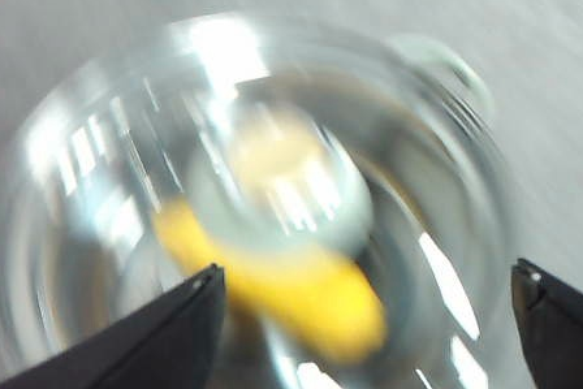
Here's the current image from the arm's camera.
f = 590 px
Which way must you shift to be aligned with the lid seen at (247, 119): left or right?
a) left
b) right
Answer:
a
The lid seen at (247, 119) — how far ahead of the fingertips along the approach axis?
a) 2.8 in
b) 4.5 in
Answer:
b
